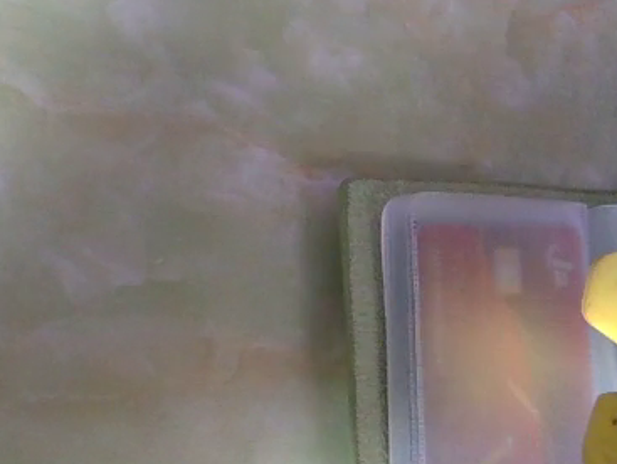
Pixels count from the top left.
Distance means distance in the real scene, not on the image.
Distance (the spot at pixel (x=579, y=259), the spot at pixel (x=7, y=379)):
14 centimetres.
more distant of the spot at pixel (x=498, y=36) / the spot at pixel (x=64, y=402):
The spot at pixel (x=498, y=36).
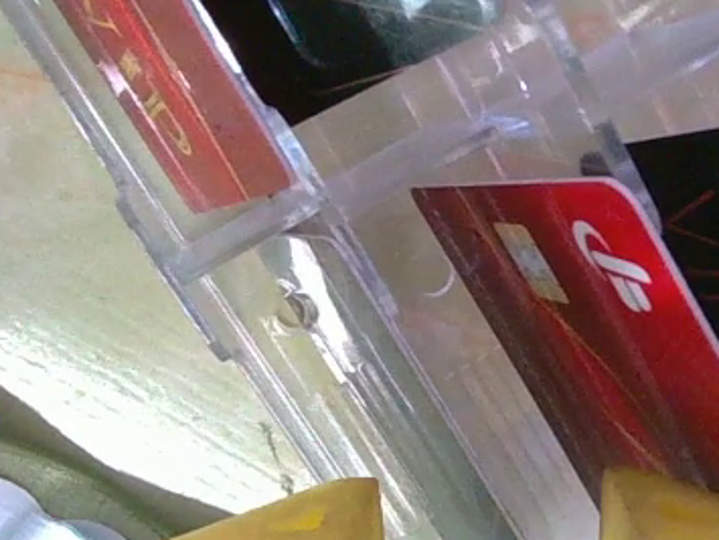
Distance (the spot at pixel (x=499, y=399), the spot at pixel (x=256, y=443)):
5 centimetres.
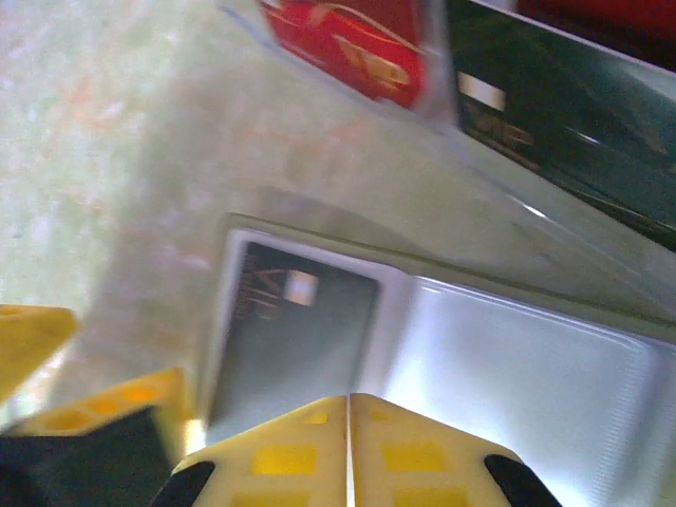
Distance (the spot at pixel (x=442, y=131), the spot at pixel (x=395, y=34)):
4 centimetres.
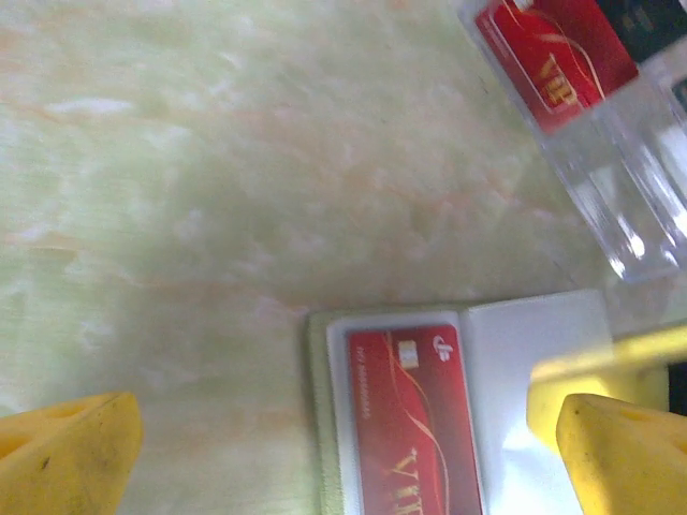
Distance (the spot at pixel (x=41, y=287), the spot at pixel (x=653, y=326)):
32 centimetres.
